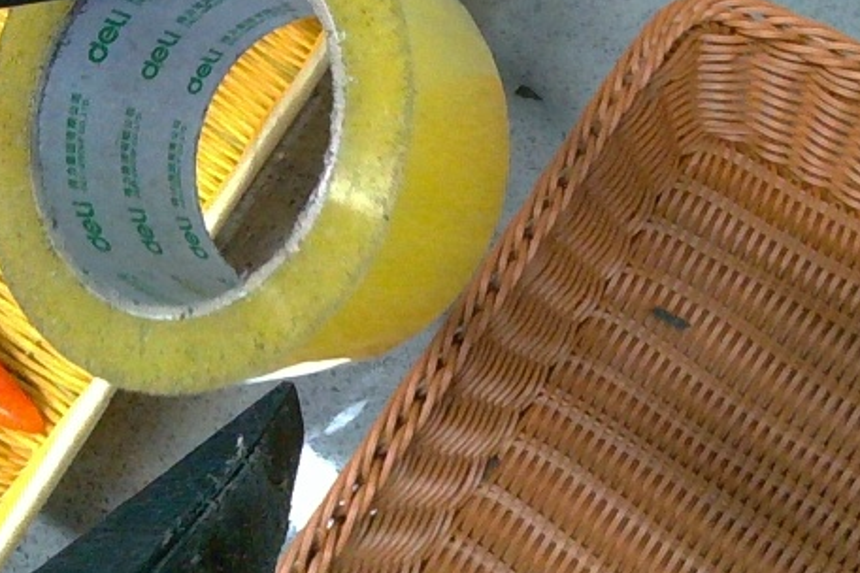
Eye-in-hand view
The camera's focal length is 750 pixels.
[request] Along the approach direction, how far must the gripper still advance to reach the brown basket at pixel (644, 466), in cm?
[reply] 13.3 cm
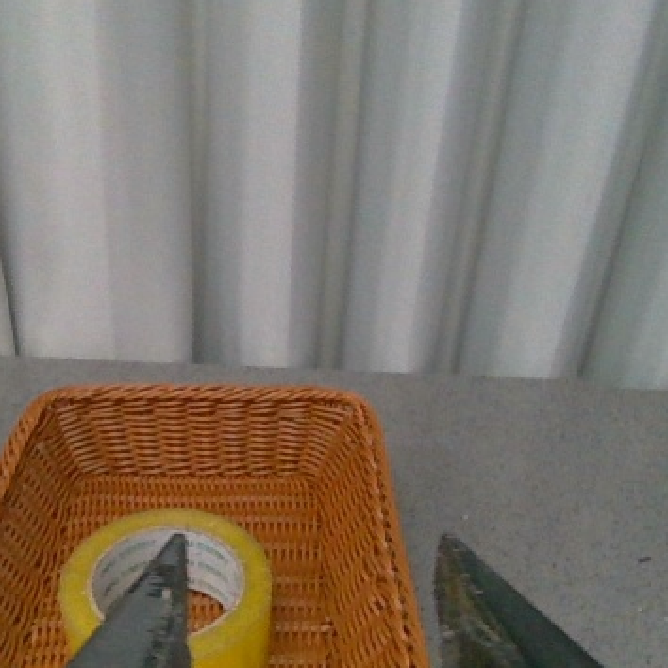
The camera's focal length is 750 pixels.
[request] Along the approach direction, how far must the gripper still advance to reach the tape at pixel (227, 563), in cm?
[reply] 23.1 cm
